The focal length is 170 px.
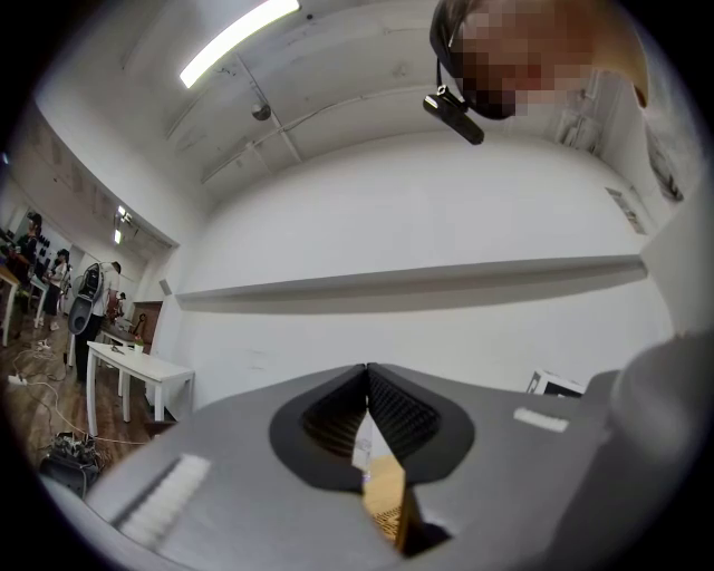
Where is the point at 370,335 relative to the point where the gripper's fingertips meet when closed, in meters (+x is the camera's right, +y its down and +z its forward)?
(0.046, 0.196, 0.700)

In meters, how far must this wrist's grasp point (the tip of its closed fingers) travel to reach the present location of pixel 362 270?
0.690

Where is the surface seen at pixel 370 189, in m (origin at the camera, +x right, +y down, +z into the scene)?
(0.074, -0.650, 1.041)

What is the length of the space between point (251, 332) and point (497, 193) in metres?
1.816

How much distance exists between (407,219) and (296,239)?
0.694 metres

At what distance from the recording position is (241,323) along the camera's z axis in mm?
1077

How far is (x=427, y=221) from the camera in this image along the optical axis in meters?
0.807

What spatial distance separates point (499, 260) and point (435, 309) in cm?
37.3

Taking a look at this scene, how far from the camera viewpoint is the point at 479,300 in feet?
2.358

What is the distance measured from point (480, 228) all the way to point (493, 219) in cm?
11.5

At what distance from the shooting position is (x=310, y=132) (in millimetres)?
1333

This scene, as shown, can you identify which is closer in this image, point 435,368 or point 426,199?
point 435,368

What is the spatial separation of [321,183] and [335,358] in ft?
4.306

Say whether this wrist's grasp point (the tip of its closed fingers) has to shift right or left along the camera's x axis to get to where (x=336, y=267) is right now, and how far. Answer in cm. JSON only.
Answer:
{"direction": "left", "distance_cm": 12.8}

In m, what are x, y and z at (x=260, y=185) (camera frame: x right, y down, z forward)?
(-1.216, -1.216, 1.698)

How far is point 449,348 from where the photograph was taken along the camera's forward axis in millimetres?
682

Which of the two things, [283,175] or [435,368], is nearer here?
[435,368]

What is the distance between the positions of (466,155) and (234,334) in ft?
7.328

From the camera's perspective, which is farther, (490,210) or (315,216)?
(315,216)

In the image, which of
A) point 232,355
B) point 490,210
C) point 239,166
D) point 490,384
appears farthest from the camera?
point 239,166

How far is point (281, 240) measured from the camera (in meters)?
1.071

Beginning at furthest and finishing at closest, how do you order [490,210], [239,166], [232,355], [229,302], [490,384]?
[239,166]
[229,302]
[232,355]
[490,210]
[490,384]

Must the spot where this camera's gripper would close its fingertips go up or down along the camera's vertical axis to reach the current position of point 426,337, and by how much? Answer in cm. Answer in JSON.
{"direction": "down", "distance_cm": 19.2}

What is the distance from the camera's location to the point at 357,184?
1104 millimetres

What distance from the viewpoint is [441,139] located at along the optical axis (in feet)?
3.750

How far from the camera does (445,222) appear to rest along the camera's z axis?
2.546 ft

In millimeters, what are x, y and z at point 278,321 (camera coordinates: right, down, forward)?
(-520, 236, 994)
